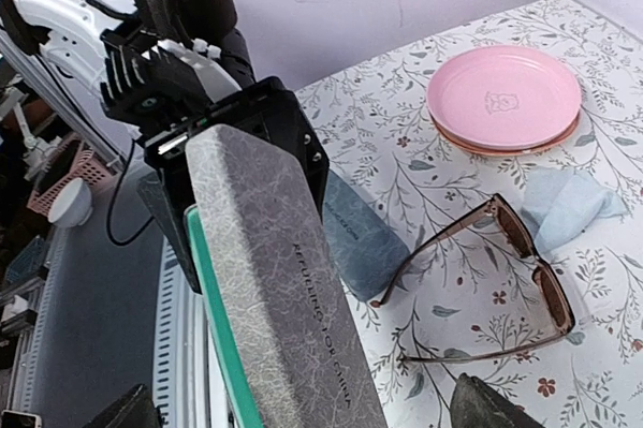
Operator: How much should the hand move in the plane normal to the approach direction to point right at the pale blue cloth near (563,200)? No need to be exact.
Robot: right: 26cm / down: 2cm
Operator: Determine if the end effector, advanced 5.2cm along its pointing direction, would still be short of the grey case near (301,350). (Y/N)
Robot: N
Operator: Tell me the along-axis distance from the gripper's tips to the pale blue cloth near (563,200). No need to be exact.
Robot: 21cm
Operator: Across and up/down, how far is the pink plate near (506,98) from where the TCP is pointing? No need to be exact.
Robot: right: 26cm / up: 6cm
